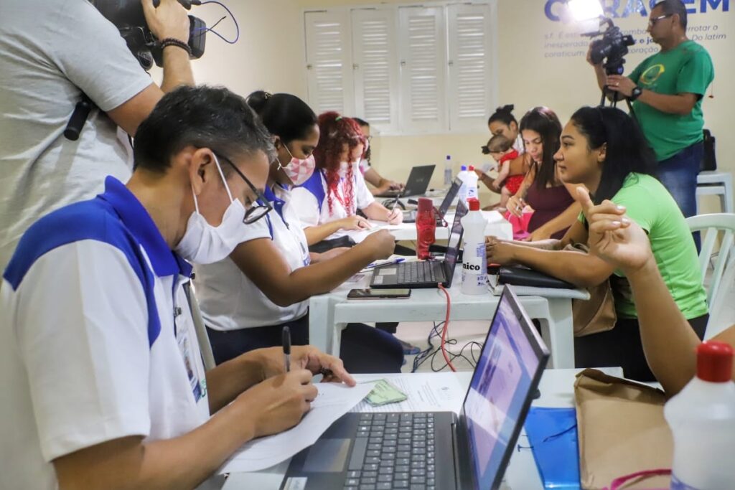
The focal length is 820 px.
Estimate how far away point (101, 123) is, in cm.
155.3
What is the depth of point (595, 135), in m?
2.082
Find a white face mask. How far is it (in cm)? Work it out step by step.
Location: (209, 235)
Endpoints: (192, 262), (233, 199)
Apparent size = sqrt((233 - 192)^2 + (262 - 199)^2) = 75 px
Physical size: about 11.6 cm
Distance from the camera = focal length * physical size / apparent size = 820 * 11.6 / 75 = 126.8 cm
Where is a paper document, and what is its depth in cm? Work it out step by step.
Location: (301, 432)
Endpoints: (219, 472), (372, 383)
Apparent size = sqrt((372 - 219)^2 + (472 - 383)^2) = 177 px
Physical size: about 26.2 cm
Distance from the camera = focal length * physical size / apparent size = 820 * 26.2 / 177 = 121.4 cm
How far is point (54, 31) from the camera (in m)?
1.449
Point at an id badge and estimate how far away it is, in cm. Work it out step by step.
Location: (191, 365)
Endpoints: (181, 329), (201, 399)
Apparent size = sqrt((201 - 181)^2 + (399 - 329)^2) = 73 px
Physical size: about 10.9 cm
Distance from the camera = focal length * physical size / apparent size = 820 * 10.9 / 73 = 122.4 cm
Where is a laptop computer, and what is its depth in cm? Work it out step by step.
Location: (424, 267)
Endpoints: (378, 288), (461, 240)
Apparent size = sqrt((461 - 378)^2 + (288 - 240)^2) = 96 px
Physical size: about 23.7 cm
Distance from the camera = focal length * physical size / apparent size = 820 * 23.7 / 96 = 202.4 cm
